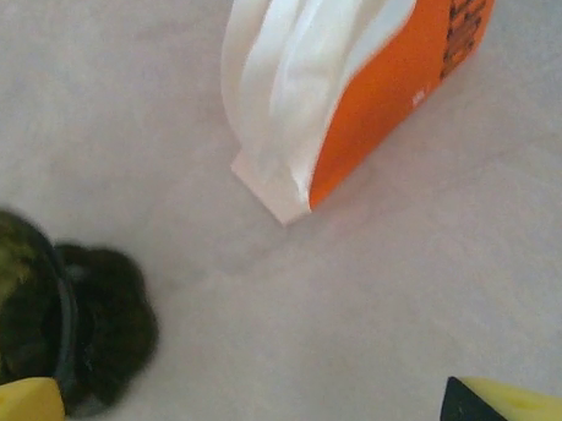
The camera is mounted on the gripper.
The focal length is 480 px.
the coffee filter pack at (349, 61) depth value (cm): 16.4
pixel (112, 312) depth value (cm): 24.8
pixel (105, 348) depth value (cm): 24.1
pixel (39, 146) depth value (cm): 29.1
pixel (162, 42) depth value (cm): 28.6
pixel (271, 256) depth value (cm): 24.5
